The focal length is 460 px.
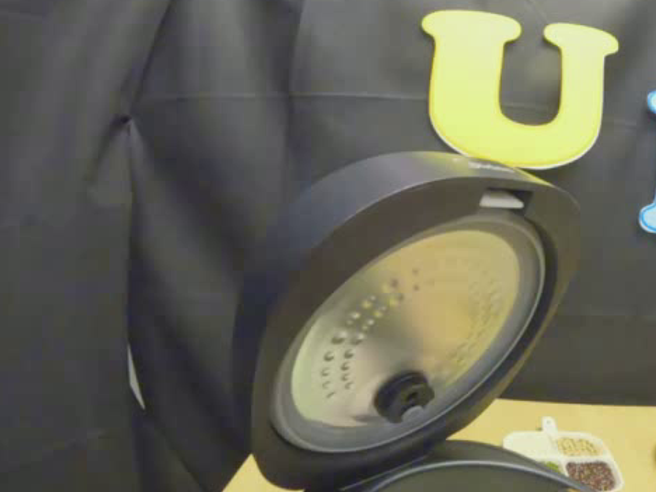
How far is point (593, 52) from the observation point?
0.63 m

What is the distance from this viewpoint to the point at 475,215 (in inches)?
8.46

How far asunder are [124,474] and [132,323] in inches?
13.48

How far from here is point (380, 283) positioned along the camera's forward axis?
237mm

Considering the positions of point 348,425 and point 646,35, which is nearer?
point 348,425

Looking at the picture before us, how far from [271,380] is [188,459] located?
921 mm

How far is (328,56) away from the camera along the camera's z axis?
75.4cm

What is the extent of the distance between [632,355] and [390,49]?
810 millimetres

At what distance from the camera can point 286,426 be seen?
0.815ft

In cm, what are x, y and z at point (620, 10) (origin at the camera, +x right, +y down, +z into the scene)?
(49.8, -53.9, 60.6)

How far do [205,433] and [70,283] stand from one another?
0.49m

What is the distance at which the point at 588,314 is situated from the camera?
2.343ft

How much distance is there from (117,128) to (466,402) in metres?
0.79

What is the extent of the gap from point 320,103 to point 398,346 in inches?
24.07

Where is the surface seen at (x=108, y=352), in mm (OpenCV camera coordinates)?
(-416, 200, 734)

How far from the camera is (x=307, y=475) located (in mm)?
279

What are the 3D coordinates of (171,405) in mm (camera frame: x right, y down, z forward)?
(-368, 379, 899)

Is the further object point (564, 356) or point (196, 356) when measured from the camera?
point (196, 356)

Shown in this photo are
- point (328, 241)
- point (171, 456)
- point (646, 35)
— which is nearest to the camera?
point (328, 241)

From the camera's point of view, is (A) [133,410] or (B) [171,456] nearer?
(A) [133,410]

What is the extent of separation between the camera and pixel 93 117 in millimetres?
701

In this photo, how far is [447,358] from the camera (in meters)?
0.32

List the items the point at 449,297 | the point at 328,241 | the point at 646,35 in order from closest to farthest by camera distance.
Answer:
the point at 328,241
the point at 449,297
the point at 646,35
